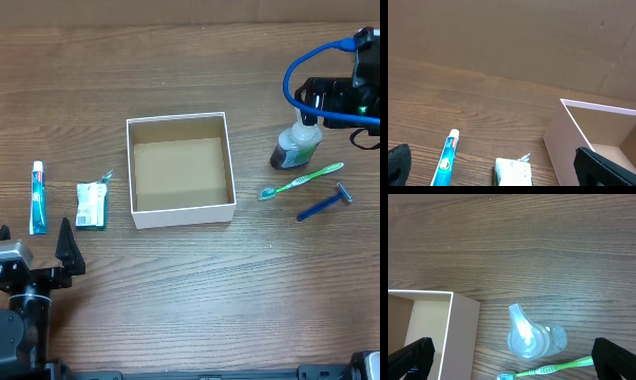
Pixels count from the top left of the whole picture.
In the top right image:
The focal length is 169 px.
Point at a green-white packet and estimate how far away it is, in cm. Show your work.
Location: (511, 173)
Opposite edges: (494, 169), (530, 169)
Size in the image = 530 - 494 = 36 px
Actual size ≈ 5.6 cm
Depth = focal length × actual size / size in the image = 169 × 5.6 / 36 = 26.3 cm
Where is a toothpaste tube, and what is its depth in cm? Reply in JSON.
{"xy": [447, 158], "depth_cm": 26.1}
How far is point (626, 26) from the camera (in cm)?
51.0
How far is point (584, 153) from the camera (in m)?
0.087
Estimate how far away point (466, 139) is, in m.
0.326
